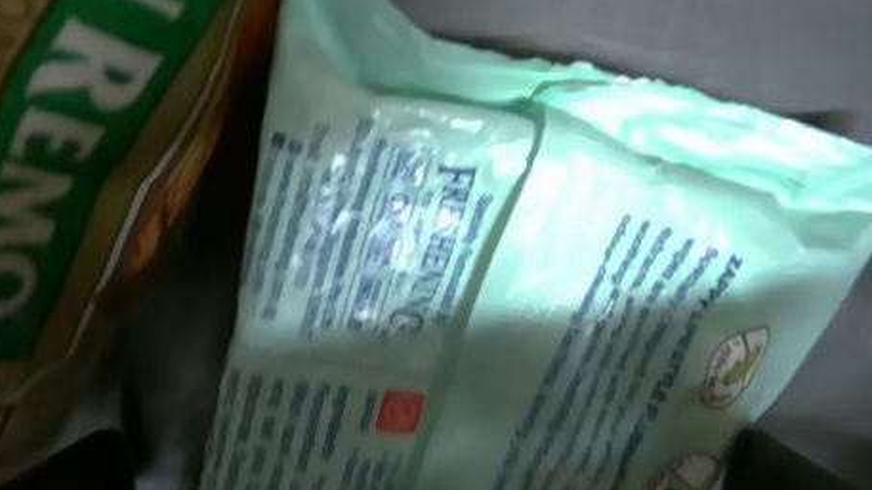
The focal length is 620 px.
**Question:** does the tool need to go right to center on the teal pouch at (563, 241)
**Answer:** yes

**Question:** I want to point straight at the teal pouch at (563, 241). In my camera view, up or down?
**Answer:** up

